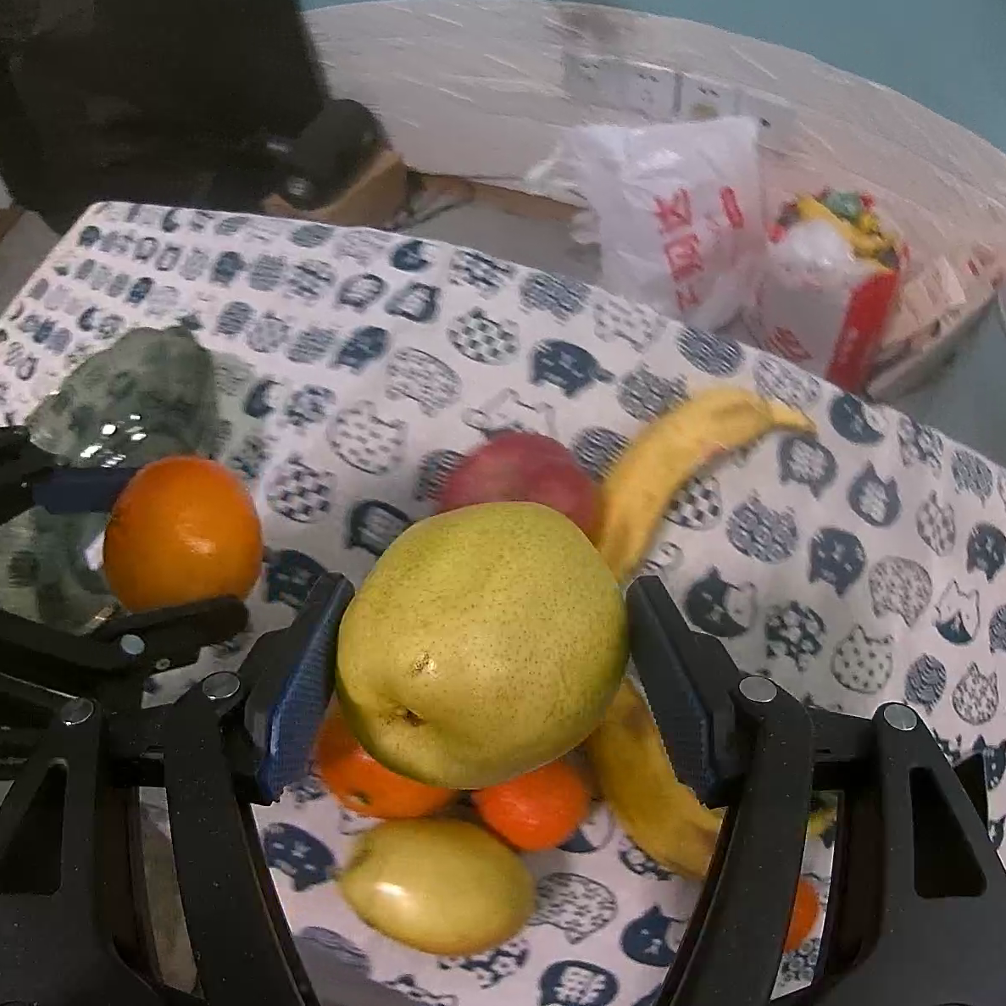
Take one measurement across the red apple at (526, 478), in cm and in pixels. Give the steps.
Actual size: about 6.5 cm
Opposite edges: (455, 467), (599, 491)
Size in pixels = sqrt((599 - 455)^2 + (491 - 467)^2) = 146 px
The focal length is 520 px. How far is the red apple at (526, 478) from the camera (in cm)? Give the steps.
Depth = focal length * actual size / size in pixels = 520 * 6.5 / 146 = 23.2 cm
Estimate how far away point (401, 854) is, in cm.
15.5
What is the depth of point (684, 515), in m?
0.267
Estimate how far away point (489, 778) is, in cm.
8.8
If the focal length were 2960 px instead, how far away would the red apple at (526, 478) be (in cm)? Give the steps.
Depth = focal length * actual size / size in pixels = 2960 * 6.5 / 146 = 131.8 cm
